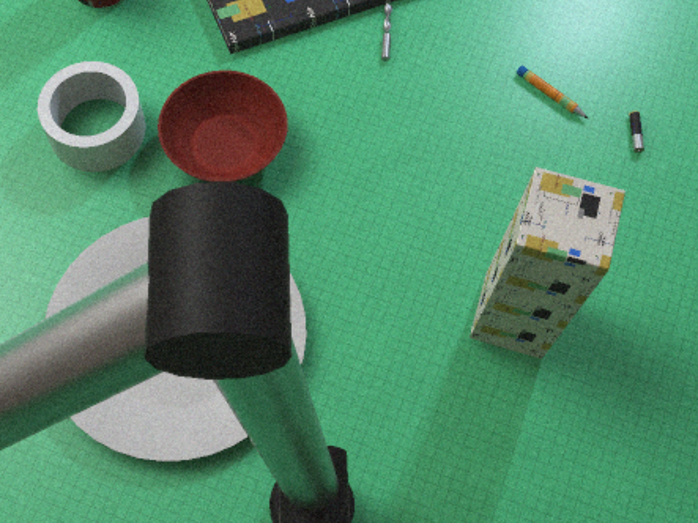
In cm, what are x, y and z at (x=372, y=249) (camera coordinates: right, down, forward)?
(2.3, -1.1, 93.9)

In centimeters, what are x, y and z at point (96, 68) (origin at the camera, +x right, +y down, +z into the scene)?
(-25.4, -19.5, 95.4)

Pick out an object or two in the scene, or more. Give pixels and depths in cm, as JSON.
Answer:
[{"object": "box", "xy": [547, 262], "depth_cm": 73.2}, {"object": "pen", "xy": [550, 92], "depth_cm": 101.5}]

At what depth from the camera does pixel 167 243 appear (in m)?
0.350

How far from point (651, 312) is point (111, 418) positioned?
0.516m

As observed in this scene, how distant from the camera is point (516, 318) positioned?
83.9 cm

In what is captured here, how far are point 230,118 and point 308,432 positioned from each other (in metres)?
0.527

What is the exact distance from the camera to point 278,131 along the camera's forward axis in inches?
37.86

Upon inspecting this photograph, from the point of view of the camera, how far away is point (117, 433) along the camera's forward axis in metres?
0.834

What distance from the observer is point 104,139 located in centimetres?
92.0

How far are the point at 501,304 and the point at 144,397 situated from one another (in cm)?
33.1

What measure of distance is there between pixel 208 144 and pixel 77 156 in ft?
0.435

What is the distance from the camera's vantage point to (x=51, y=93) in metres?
0.939

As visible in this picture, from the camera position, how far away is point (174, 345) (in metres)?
0.341

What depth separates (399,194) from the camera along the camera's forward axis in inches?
38.05
